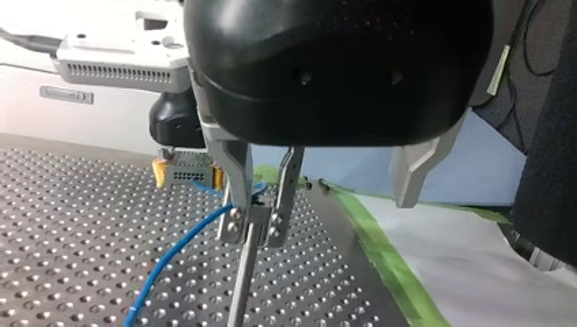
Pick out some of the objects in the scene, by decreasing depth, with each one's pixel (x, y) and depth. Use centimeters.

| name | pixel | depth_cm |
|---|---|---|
| green tape | [493, 87] | 107.8 |
| white paper sheet | [463, 259] | 52.4 |
| green tape | [414, 301] | 38.0 |

